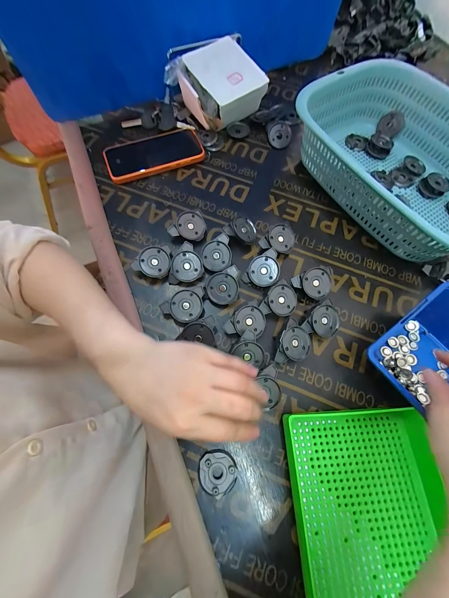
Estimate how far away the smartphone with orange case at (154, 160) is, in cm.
42.2
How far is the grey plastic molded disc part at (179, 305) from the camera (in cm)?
31.9
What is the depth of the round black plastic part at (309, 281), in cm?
33.7
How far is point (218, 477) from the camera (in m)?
0.260
